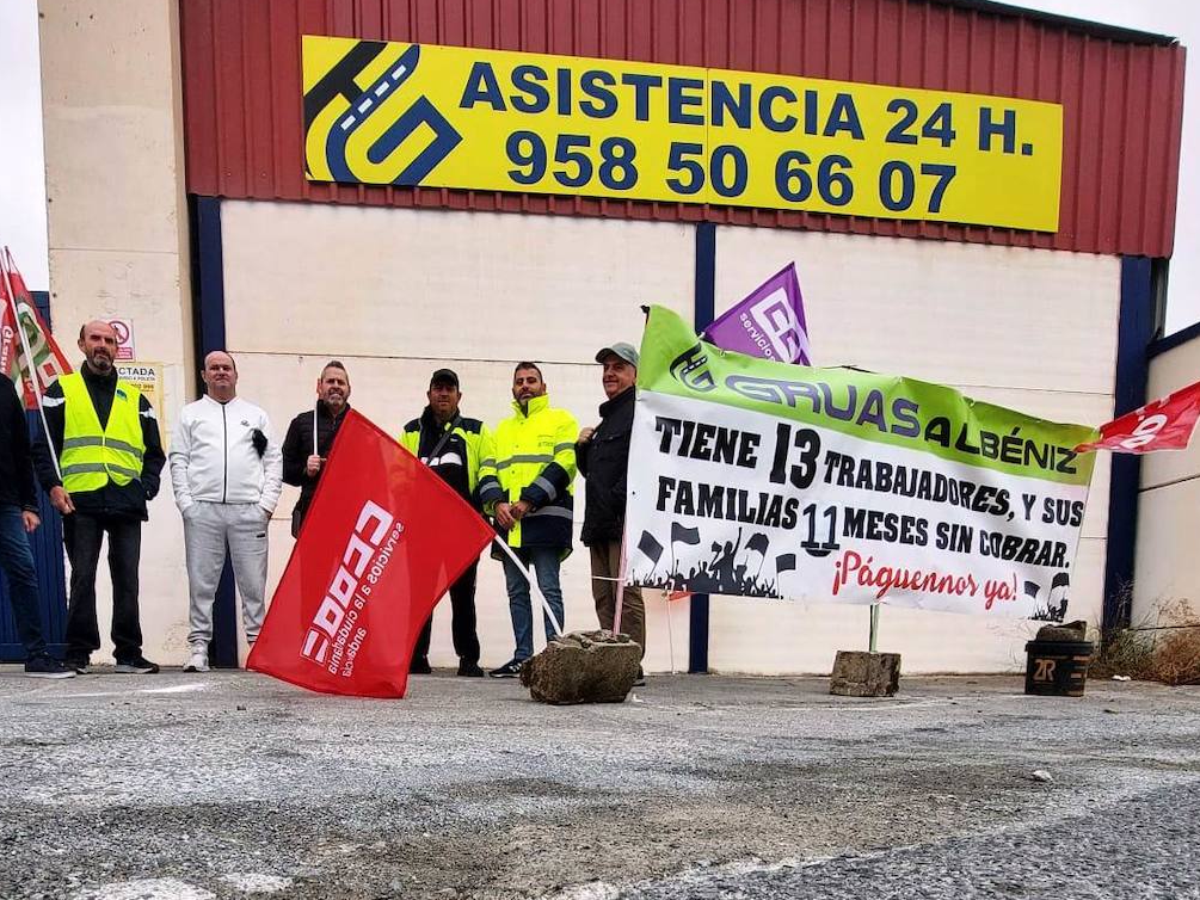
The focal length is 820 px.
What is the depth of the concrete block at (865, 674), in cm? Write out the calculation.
Opposite edges: (831, 671), (901, 676)
True span ≈ 38.7 cm
Span in the image = √((901 - 831)² + (676 - 671)²) = 70 px
Distance from the camera = focal length · true span / span in the image = 820 · 38.7 / 70 = 453.3 cm
